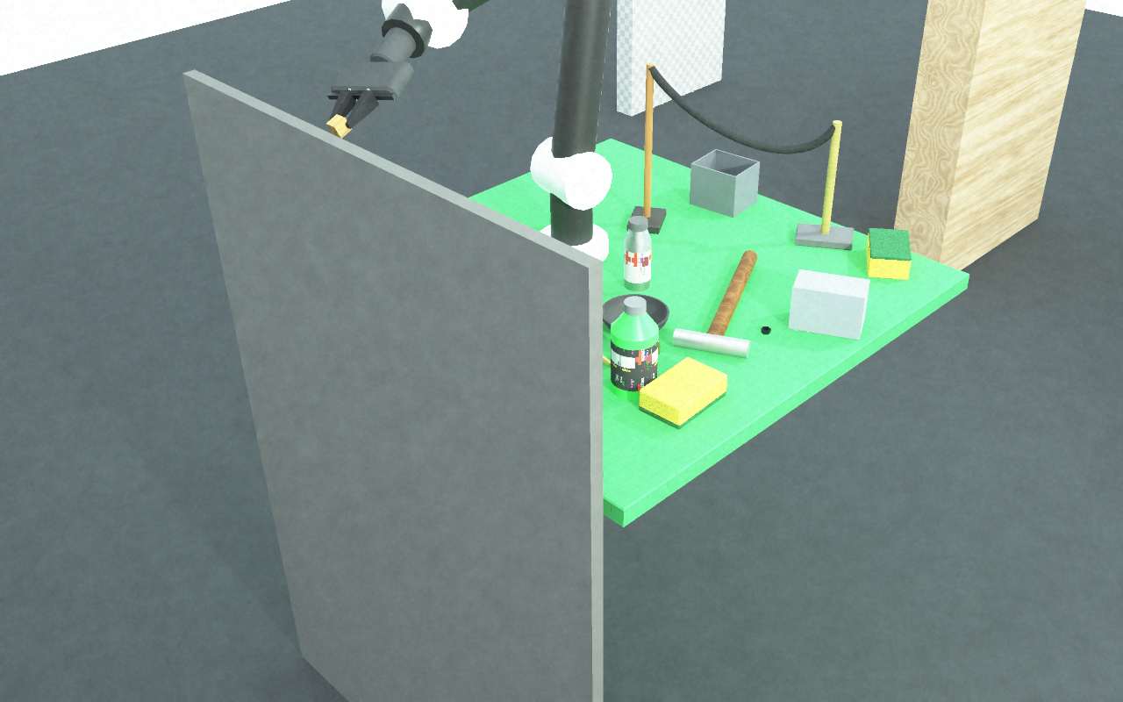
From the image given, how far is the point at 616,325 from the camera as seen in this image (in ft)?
5.187

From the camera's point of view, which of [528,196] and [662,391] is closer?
[662,391]

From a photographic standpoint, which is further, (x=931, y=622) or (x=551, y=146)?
(x=931, y=622)

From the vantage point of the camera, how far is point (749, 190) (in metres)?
2.086

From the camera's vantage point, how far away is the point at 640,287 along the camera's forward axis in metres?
1.860

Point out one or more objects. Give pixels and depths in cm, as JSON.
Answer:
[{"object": "sponge", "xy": [683, 392], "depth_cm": 157.0}, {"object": "block", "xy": [338, 126], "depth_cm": 160.1}]

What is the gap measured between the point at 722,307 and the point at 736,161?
44.3 cm

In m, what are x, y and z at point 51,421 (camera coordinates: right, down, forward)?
(-1.320, 0.183, 3.031)

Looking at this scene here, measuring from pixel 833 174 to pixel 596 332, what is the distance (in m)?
0.845

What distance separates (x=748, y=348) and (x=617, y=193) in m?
0.577

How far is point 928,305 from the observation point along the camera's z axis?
1.826m

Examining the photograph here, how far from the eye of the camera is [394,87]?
1.617 metres

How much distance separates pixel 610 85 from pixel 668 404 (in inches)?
142.59

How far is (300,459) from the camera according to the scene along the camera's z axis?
1940mm

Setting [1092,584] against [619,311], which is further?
[1092,584]

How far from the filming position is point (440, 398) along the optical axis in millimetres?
1511

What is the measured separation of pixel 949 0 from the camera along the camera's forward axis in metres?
3.100

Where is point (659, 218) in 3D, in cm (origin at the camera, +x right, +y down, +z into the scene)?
(17.1, -23.2, 204.4)
